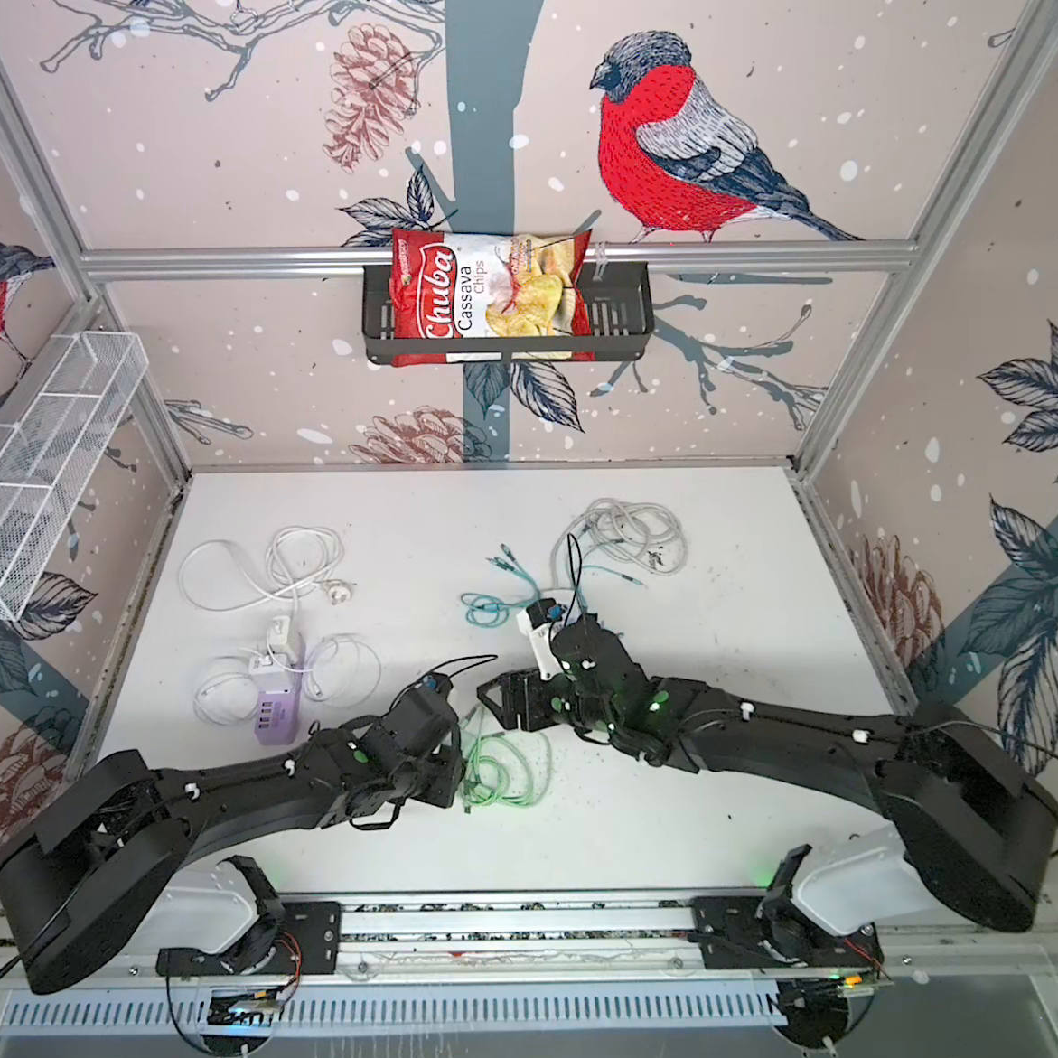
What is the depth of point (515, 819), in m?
0.836
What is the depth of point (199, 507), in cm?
121.3
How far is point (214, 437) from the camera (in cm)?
124.5
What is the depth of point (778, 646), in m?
0.999
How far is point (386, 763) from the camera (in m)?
0.668
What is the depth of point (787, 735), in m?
0.530
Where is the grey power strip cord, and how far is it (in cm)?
(648, 536), 113.2 cm
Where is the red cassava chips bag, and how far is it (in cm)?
(444, 284), 90.8 cm
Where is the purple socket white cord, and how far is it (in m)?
(304, 561), 1.103 m
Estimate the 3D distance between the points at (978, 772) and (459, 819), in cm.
55.8
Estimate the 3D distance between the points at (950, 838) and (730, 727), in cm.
17.0
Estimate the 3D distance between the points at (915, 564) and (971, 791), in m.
0.621
